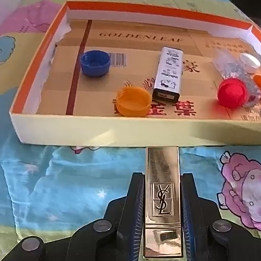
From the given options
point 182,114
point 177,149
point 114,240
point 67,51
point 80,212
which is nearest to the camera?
point 114,240

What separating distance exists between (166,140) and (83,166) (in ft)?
0.214

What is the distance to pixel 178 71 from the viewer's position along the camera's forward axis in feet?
0.764

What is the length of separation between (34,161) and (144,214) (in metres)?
0.099

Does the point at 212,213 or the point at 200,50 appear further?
the point at 200,50

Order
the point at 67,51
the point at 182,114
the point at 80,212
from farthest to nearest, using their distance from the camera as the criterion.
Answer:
the point at 67,51, the point at 182,114, the point at 80,212

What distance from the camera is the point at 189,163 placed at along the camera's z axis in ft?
0.587

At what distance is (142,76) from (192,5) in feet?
1.009

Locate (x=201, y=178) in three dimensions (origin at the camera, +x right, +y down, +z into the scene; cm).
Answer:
(5.2, 3.6, 17.0)

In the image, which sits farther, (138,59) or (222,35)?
(222,35)

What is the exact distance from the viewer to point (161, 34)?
31.4cm

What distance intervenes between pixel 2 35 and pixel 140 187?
0.996ft

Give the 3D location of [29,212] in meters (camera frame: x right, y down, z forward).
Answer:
(-0.068, 0.054, 0.141)

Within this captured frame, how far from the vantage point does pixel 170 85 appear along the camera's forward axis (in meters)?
0.217

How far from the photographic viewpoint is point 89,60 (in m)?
0.231

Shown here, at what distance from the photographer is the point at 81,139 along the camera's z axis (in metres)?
0.172

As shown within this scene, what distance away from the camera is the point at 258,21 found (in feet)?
6.448

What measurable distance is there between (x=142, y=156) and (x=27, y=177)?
0.087m

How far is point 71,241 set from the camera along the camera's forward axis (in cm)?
7.2

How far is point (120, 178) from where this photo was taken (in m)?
0.166

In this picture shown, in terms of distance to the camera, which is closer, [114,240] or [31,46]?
[114,240]

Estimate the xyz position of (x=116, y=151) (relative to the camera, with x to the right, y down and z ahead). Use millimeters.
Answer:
(-11, 16, 180)

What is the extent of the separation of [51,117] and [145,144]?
74mm
